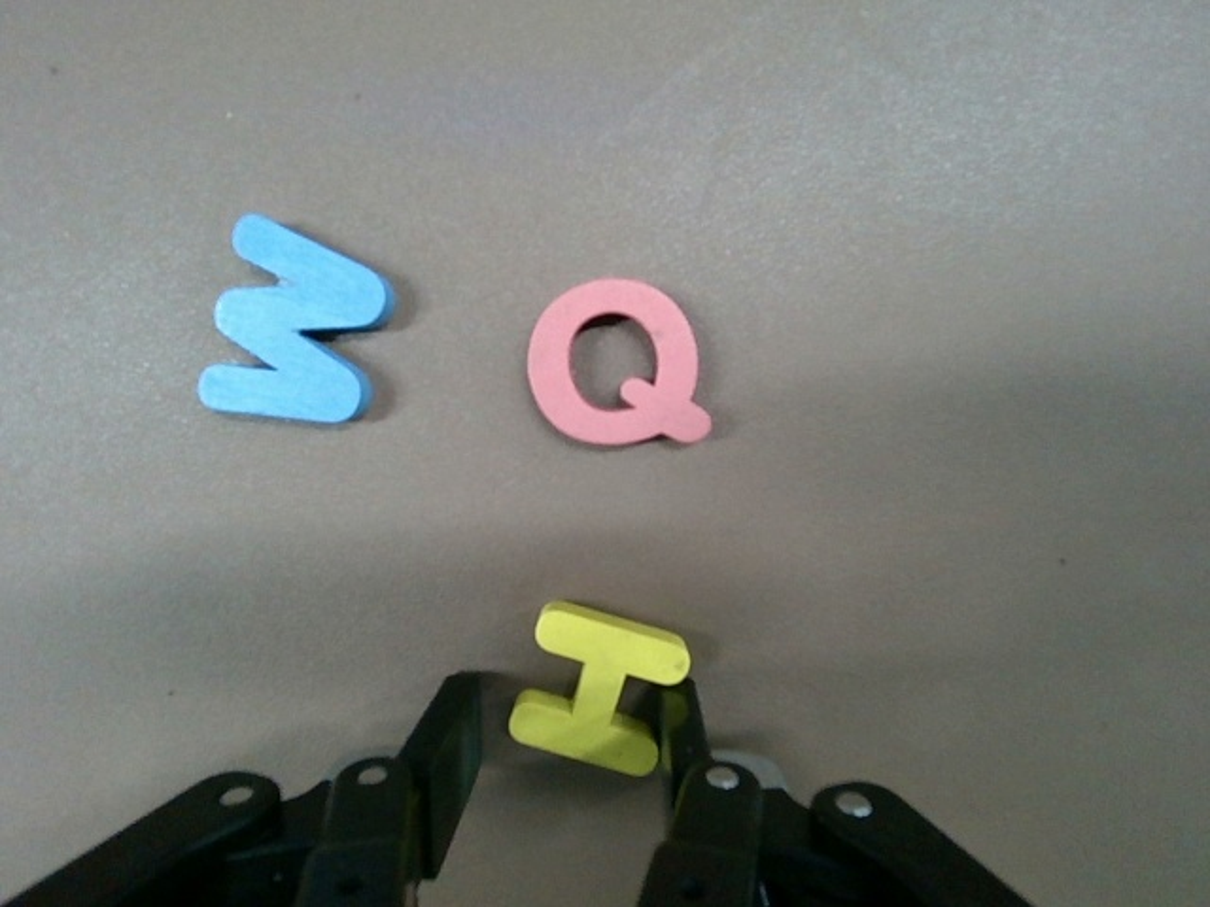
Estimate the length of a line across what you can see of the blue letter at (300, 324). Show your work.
True size ≈ 3.4 cm
Edges: (279, 416), (319, 243)
Apparent size = sqrt((319 - 279)^2 + (416 - 243)^2) = 178 px
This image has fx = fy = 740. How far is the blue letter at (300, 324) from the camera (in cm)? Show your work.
Depth = focal length * true size / apparent size = 740 * 3.4 / 178 = 14.1 cm
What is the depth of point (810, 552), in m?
0.150
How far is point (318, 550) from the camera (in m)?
0.152
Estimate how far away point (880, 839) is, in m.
0.101
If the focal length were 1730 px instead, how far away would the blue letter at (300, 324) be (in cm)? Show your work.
Depth = focal length * true size / apparent size = 1730 * 3.4 / 178 = 33.0 cm
